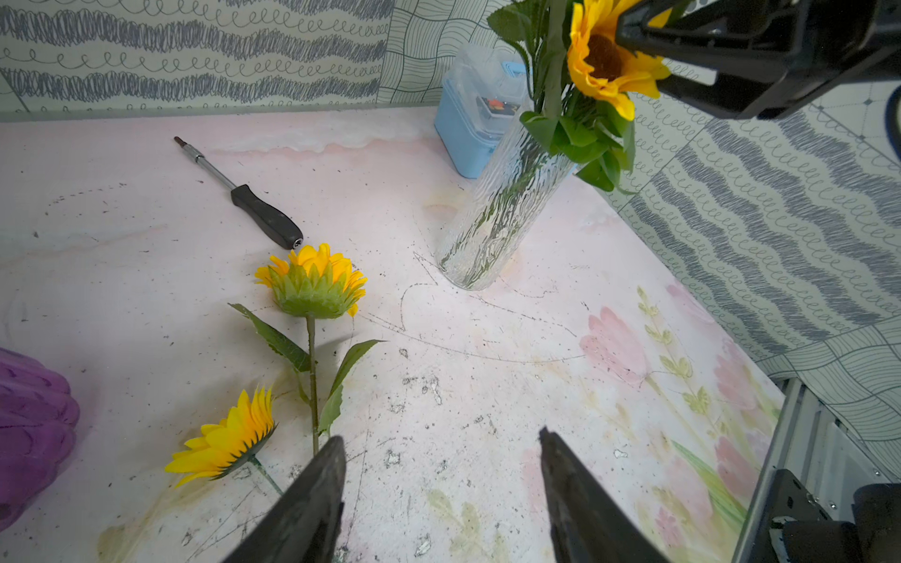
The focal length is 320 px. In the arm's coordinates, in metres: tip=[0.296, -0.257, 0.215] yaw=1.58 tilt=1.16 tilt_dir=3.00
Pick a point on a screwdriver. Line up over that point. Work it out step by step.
Screwdriver: at (266, 216)
Going straight down, the gripper lands at: (360, 506)
Offset right in the image ≈ -0.136 m
Offset up in the image ≈ 0.224 m
Image right, in the arm's axes = (cos(yaw), sin(yaw)) = (cos(1.58), sin(1.58)) = (-0.009, 1.000)
Image up, in the arm's axes = (-sin(yaw), cos(yaw)) = (-1.000, -0.009)
Move = offset right · image right + offset up · image up = -0.136 · (-0.009, 1.000) + 0.224 · (-1.000, -0.009) = (-0.223, -0.138) m
New position = tip + move = (0.296, -0.257) + (-0.223, -0.138) = (0.073, -0.395) m
Distance to move = √((-0.223)² + (-0.138)²) = 0.262 m
Lined up already (within 0.02 m)? 0.262 ≥ 0.02, so no
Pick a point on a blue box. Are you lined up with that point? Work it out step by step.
Blue box: at (469, 127)
Going straight down, the gripper lands at: (360, 506)
Offset right in the image ≈ 0.076 m
Offset up in the image ≈ 0.422 m
Image right, in the arm's axes = (cos(yaw), sin(yaw)) = (cos(1.58), sin(1.58)) = (-0.009, 1.000)
Image up, in the arm's axes = (-sin(yaw), cos(yaw)) = (-1.000, -0.009)
Move = offset right · image right + offset up · image up = 0.076 · (-0.009, 1.000) + 0.422 · (-1.000, -0.009) = (-0.423, 0.072) m
New position = tip + move = (0.296, -0.257) + (-0.423, 0.072) = (-0.127, -0.185) m
Distance to move = √((-0.423)² + 0.072²) = 0.429 m
Lined up (within 0.02 m)? 0.429 ≥ 0.02, so no
